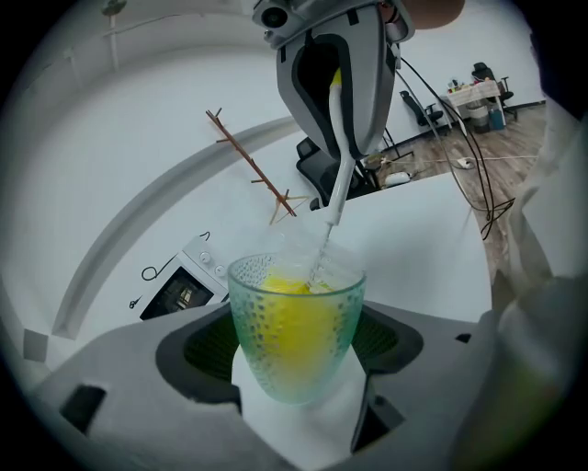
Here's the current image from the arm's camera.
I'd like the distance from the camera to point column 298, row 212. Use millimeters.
1161

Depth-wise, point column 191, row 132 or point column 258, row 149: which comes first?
point column 191, row 132

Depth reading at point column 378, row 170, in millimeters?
859

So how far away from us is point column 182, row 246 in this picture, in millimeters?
738

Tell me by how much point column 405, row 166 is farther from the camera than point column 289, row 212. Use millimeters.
681

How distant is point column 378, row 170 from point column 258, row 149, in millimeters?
1004

